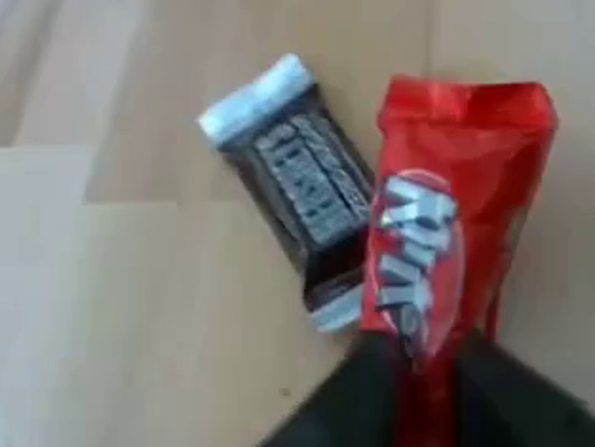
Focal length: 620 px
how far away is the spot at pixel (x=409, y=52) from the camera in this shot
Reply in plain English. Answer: From the lens, the spot at pixel (x=409, y=52) is about 144 mm away.
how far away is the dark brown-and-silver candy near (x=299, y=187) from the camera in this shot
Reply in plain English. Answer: From the lens, the dark brown-and-silver candy near (x=299, y=187) is about 126 mm away.
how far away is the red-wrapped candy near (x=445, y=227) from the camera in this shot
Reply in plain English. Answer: From the lens, the red-wrapped candy near (x=445, y=227) is about 94 mm away.
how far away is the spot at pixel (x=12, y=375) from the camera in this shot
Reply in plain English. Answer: From the lens, the spot at pixel (x=12, y=375) is about 139 mm away.
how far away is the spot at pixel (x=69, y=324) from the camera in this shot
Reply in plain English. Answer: From the lens, the spot at pixel (x=69, y=324) is about 140 mm away.
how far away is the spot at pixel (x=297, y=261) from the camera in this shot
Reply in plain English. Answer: From the lens, the spot at pixel (x=297, y=261) is about 122 mm away.
